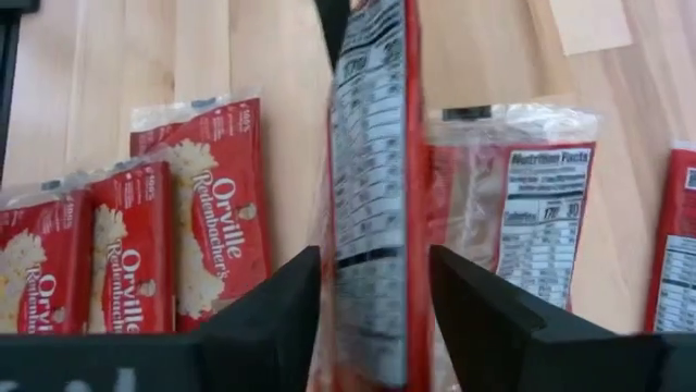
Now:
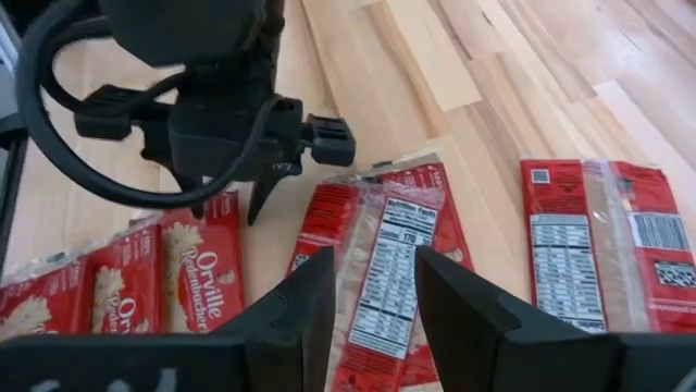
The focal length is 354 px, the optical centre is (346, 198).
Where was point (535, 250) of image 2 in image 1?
[664, 287]
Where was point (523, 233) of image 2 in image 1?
[649, 257]
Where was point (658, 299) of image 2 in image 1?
out of view
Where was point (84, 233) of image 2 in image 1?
[85, 155]
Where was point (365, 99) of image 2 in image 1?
[456, 20]
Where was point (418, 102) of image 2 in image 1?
[531, 35]
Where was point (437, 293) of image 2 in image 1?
on the gripper
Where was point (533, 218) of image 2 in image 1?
[672, 240]
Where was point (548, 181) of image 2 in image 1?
out of view
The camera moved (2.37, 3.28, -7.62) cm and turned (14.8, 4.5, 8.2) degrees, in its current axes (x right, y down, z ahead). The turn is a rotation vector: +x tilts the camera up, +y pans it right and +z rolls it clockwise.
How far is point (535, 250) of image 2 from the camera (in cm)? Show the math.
In image 1: (664, 287)
Lens distortion: small
Corrected for the turn = (664, 287) rotated by (-14.8, -4.5, -8.2) degrees = (656, 335)
Disparity in x = 656 - 535 = 121 px
Pixels from centre = 656 - 346 = 310 px
Depth = (focal length * move right - pixels from centre * move ahead) / disparity = (354 * 2.37 - 310 * (-7.62)) / 121 = (838.98 - (-2362.2)) / 121 = 3201.18 / 121 = 26.5 cm
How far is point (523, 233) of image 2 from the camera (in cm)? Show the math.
In image 1: (649, 257)
Lens distortion: small
Corrected for the turn = (649, 257) rotated by (-14.8, -4.5, -8.2) degrees = (632, 306)
Disparity in x = 632 - 523 = 109 px
Pixels from centre = 632 - 346 = 286 px
Depth = (focal length * move right - pixels from centre * move ahead) / disparity = (354 * 2.37 - 286 * (-7.62)) / 109 = (838.98 - (-2179.32)) / 109 = 3018.3 / 109 = 27.7 cm
